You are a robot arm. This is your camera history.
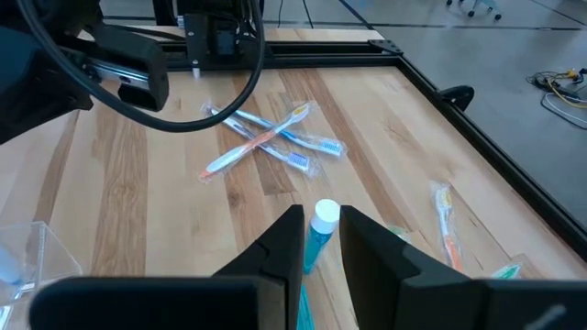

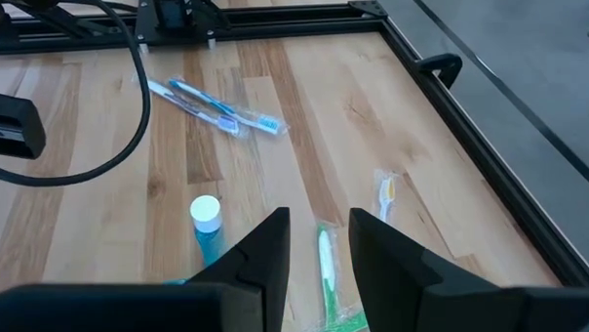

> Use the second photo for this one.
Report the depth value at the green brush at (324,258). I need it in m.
0.309 meters
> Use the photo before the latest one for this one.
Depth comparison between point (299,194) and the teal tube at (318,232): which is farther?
point (299,194)
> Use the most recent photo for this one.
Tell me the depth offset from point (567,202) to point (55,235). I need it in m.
-1.191 meters
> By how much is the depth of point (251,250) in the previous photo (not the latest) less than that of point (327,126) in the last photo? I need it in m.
0.360 meters
